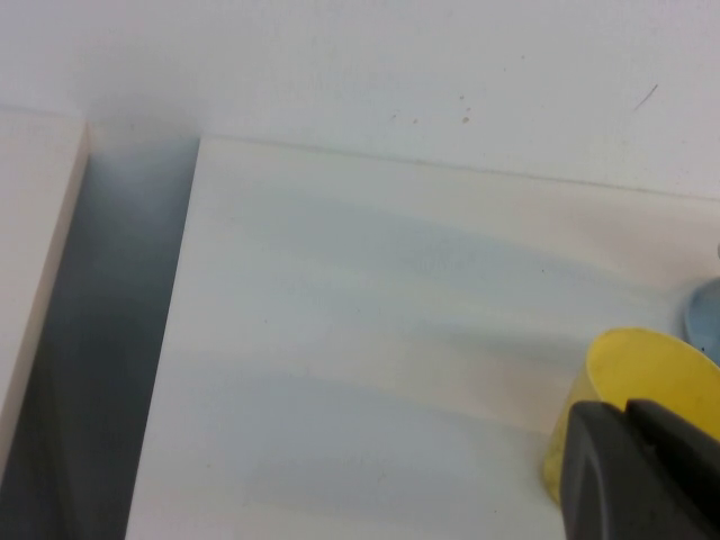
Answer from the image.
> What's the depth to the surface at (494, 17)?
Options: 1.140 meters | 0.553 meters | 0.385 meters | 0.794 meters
0.553 meters
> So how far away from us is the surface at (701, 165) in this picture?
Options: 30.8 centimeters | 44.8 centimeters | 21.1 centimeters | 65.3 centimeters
65.3 centimeters
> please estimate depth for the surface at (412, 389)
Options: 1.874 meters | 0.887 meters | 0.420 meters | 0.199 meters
0.420 meters
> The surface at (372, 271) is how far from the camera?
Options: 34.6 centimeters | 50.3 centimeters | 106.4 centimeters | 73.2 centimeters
50.3 centimeters
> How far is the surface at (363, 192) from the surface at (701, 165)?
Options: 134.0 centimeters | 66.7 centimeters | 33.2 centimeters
33.2 centimeters
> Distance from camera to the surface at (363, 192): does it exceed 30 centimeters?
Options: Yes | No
Yes
